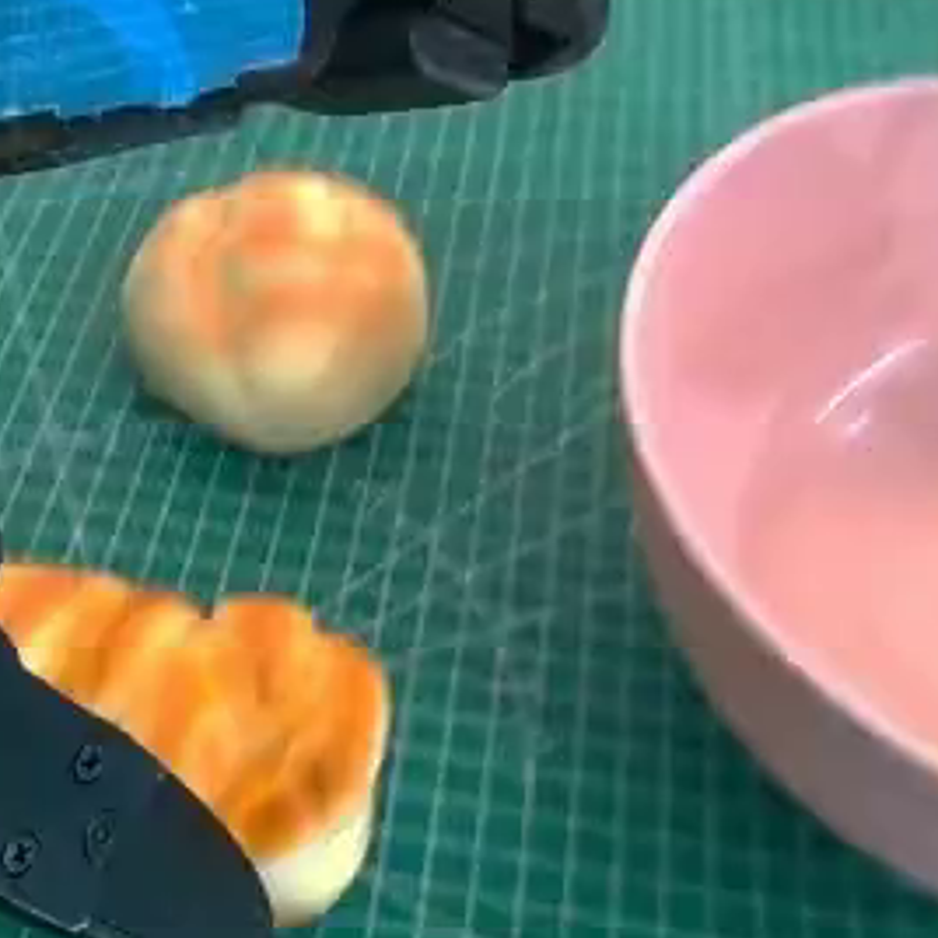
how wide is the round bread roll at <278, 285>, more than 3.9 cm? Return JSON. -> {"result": true}
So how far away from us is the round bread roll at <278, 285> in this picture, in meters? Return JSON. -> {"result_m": 0.335}
